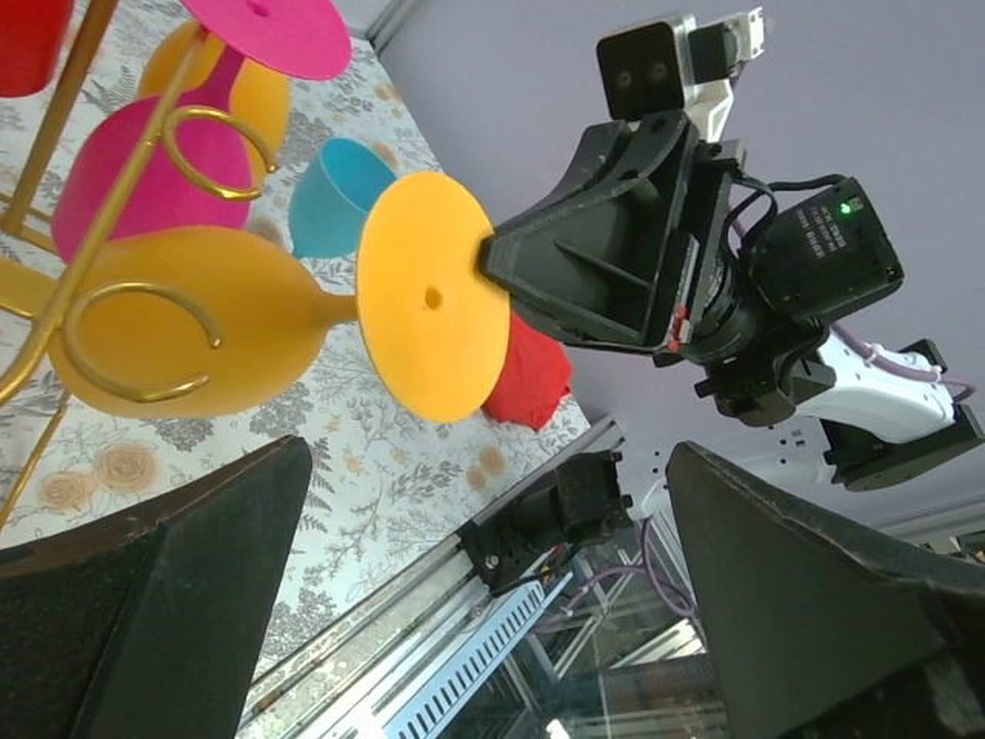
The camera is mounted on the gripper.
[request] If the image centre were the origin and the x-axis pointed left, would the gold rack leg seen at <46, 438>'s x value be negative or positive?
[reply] Positive.
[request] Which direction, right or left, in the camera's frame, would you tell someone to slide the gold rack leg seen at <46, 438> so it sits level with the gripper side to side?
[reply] Right.
